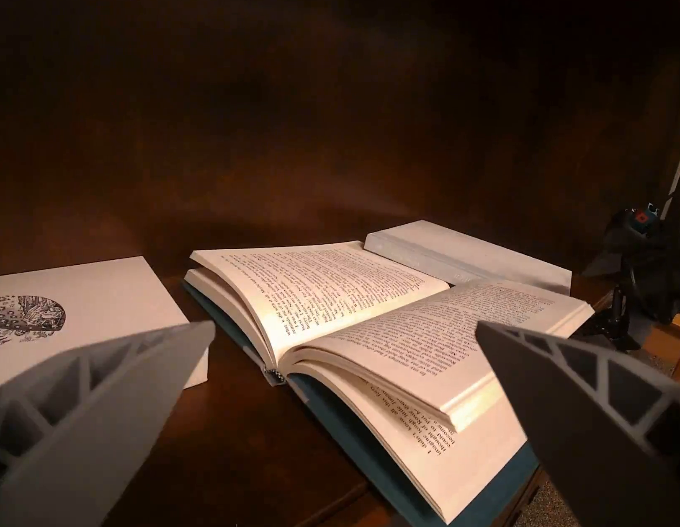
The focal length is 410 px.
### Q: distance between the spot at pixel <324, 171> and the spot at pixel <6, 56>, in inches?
I'd say 13.3 inches.

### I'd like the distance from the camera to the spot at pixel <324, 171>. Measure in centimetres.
The depth is 49.2 centimetres.

